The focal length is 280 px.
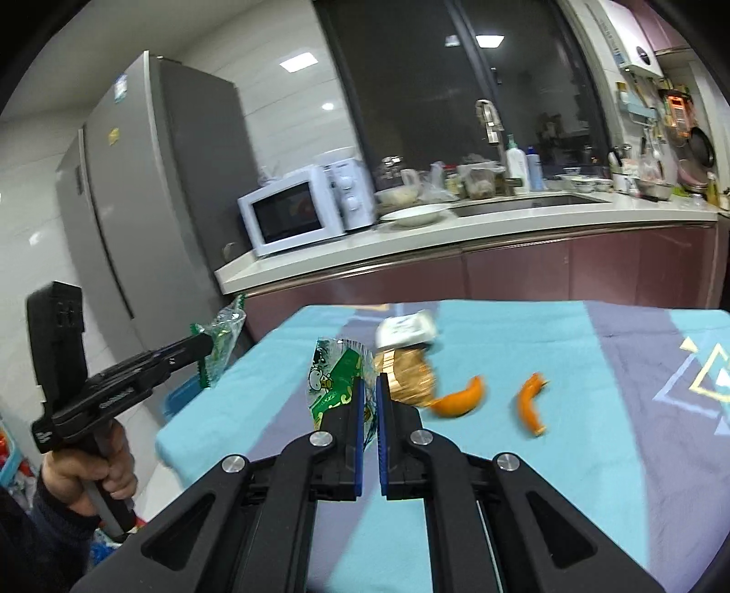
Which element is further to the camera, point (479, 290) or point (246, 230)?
point (246, 230)

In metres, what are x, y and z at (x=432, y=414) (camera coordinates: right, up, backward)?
(0.066, -0.098, -0.261)

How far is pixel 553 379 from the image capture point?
244 millimetres

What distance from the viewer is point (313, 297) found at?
2.523 feet

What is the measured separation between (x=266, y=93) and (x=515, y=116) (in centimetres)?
122.1

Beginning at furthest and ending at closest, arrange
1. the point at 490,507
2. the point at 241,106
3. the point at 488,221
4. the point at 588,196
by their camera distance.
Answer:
the point at 241,106 > the point at 588,196 > the point at 488,221 > the point at 490,507

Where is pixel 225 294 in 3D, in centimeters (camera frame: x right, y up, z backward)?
(-46.6, 7.0, -84.2)

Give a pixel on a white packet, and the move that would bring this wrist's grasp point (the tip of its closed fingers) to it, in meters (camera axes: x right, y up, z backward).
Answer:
[406,331], offset (0.050, 0.017, -0.220)

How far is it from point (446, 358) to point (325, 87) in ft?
4.142

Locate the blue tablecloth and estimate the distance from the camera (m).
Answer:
(570, 365), 0.250 m

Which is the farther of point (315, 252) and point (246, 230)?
point (246, 230)

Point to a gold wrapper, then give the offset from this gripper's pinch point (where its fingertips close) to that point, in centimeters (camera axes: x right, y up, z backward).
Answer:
(409, 379), offset (4.5, -3.2, -16.6)

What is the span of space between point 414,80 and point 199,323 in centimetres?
138.3

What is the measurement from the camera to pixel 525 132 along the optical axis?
3.332ft

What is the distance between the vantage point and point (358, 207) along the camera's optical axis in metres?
0.839

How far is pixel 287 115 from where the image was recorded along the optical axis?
100.3cm

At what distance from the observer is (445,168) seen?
106.1 cm

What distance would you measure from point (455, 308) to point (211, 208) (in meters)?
0.855

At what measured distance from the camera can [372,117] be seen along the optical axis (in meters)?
1.059

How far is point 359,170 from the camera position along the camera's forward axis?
803mm
